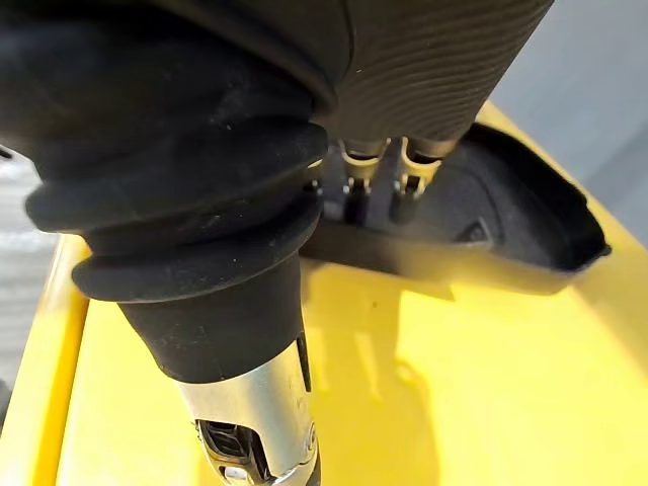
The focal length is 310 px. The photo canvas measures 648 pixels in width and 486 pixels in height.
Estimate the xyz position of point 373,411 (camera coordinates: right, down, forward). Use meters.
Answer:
(0.028, 0.078, 0.156)

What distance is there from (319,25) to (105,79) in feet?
0.112

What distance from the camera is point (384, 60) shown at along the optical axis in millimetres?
64

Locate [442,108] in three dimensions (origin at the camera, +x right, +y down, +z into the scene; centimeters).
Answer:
(3.2, -3.9, 7.9)

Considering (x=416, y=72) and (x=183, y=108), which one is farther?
(x=416, y=72)

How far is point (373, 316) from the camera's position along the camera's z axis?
19.1cm

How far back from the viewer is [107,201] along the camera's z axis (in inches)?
1.99

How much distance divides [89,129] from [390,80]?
0.060 m

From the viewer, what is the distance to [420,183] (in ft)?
0.458

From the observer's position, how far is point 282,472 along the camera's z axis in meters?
0.090

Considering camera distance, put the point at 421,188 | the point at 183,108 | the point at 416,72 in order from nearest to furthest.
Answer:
the point at 183,108 → the point at 416,72 → the point at 421,188

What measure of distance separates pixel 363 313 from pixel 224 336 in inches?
5.17

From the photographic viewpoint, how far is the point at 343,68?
63 mm

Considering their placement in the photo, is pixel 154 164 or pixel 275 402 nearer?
pixel 154 164

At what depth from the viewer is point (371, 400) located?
159 millimetres

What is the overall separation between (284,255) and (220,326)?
0.022 m

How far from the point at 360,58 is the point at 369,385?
15.0cm

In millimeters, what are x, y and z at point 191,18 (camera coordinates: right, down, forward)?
(-18, -34, 43)

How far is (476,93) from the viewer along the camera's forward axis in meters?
0.074

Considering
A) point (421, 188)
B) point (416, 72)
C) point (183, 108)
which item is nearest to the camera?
point (183, 108)

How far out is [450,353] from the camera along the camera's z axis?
0.193m

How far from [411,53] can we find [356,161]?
2.96 inches

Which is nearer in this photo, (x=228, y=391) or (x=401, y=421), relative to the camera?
(x=228, y=391)
